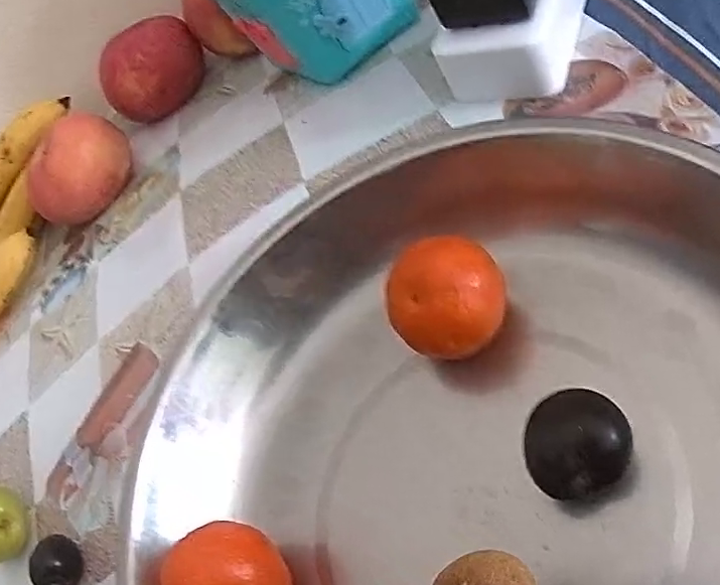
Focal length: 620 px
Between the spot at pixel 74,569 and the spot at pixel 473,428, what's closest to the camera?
The spot at pixel 473,428
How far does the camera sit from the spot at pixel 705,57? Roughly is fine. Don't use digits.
Twenty-one centimetres
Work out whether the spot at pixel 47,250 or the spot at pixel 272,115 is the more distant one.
The spot at pixel 47,250
